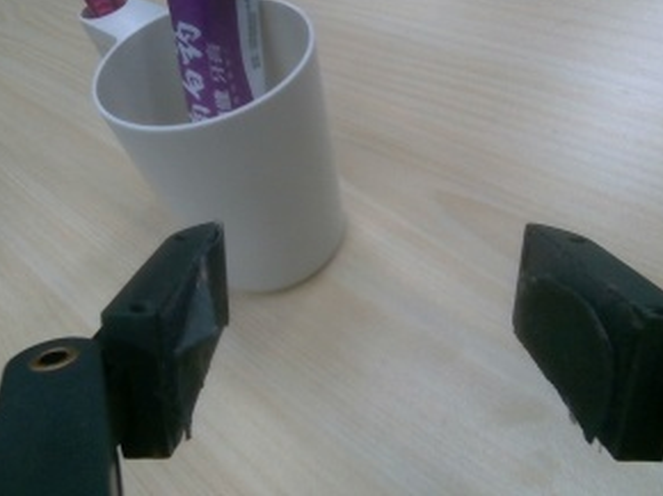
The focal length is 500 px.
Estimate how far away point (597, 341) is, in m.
0.074
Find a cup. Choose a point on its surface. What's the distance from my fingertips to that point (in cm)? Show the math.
Where the fingertips would meet: at (365, 250), depth ≈ 11.2 cm
Cup: at (236, 170), depth ≈ 15.4 cm
Ahead = object depth − fingertip depth = 15.4 − 11.2 = 4.2 cm
Right of the fingertips ≈ -3.7 cm
Down from the fingertips ≈ -2.2 cm
Distance = √(ahead² + right² + down²) = √(4.2² + (-3.7)² + (-2.2)²) = 6.0 cm
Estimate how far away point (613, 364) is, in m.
0.071
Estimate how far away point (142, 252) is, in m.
0.245
